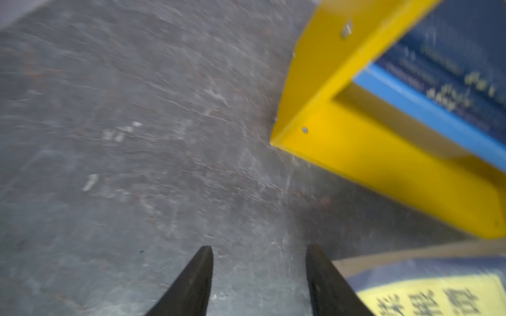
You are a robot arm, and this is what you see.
Sweeping your gaze up the frame from its lower edge, which would you notice first, the yellow label at pixel (433, 297) or the top navy book at pixel (459, 36)?
A: the yellow label B: the top navy book
-> A: the yellow label
If a pan meant to centre the yellow label at pixel (433, 297) went the wrong way, which edge of the view would the yellow label at pixel (433, 297) drift toward, left or right?
A: left B: right
-> B: right
